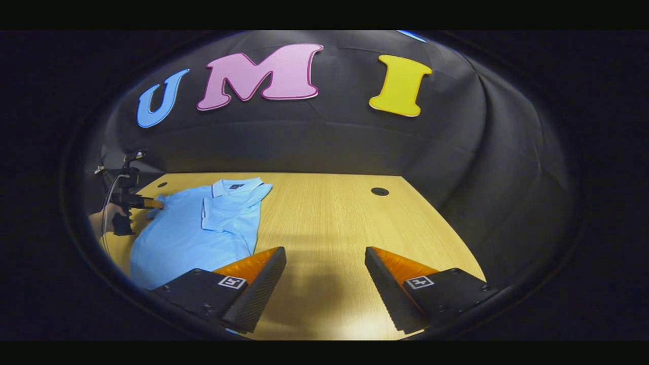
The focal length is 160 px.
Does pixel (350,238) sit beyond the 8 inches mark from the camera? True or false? true
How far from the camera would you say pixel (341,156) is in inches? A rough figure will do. 21 inches
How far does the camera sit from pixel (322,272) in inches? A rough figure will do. 8 inches
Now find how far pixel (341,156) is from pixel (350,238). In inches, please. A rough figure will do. 14 inches
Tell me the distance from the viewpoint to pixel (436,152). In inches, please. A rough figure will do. 18 inches
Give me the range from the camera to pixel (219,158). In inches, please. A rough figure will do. 20 inches
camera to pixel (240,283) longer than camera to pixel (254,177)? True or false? false
